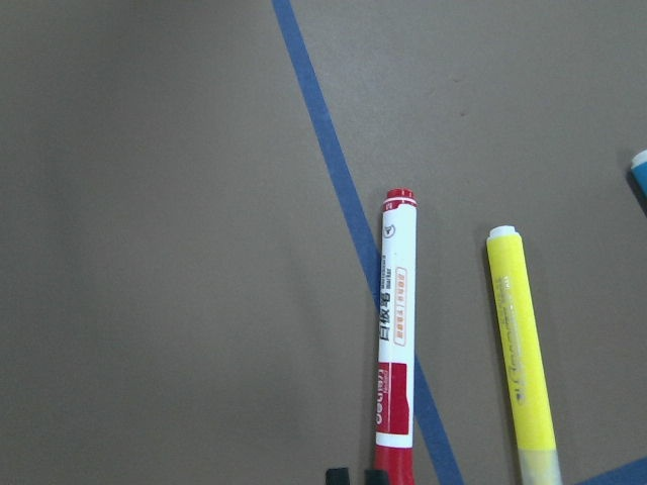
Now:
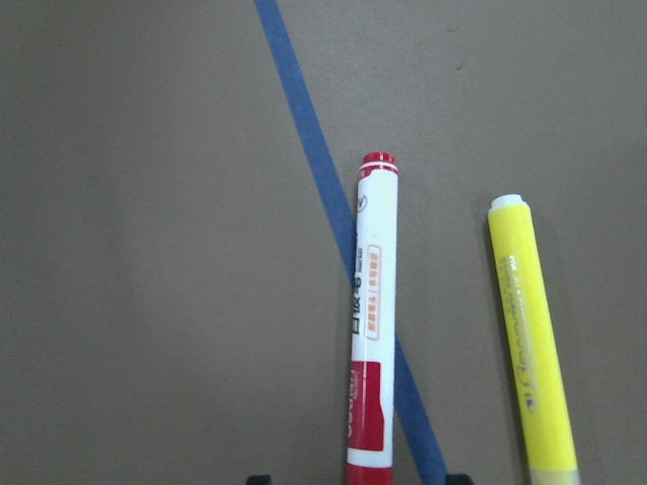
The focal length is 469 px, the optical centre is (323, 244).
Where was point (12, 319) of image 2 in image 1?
[90, 325]
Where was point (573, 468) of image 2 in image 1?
[553, 448]
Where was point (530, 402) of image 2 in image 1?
[519, 396]
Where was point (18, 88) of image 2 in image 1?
[85, 123]
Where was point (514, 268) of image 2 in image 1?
[507, 287]
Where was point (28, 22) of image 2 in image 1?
[90, 64]
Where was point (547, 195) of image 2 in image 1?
[535, 225]
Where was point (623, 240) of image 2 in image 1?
[596, 264]
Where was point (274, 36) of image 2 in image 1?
[306, 82]
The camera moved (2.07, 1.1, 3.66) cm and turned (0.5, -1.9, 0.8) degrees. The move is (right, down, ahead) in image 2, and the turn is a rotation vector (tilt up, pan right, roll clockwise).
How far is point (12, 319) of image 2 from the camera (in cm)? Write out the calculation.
Match in image 1: (90, 325)
Lens distortion: small
With the camera's turn undone = (90, 325) rotated by (-0.5, 1.9, -0.8) degrees = (110, 331)
Parallax in x = 110 - 12 = 98 px
Pixels from centre = 110 - 323 = -213 px
Depth = (focal length * move right - pixels from centre * move ahead) / parallax = (469 * 2.07 - (-213) * 3.66) / 98 = (970.83 - (-779.58)) / 98 = 1750.41 / 98 = 17.9 cm
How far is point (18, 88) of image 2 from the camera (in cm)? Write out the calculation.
Match in image 1: (85, 123)
Lens distortion: small
With the camera's turn undone = (85, 123) rotated by (-0.5, 1.9, -0.8) degrees = (103, 132)
Parallax in x = 103 - 18 = 85 px
Pixels from centre = 103 - 323 = -220 px
Depth = (focal length * move right - pixels from centre * move ahead) / parallax = (469 * 2.07 - (-220) * 3.66) / 85 = (970.83 - (-805.2)) / 85 = 1776.03 / 85 = 20.9 cm
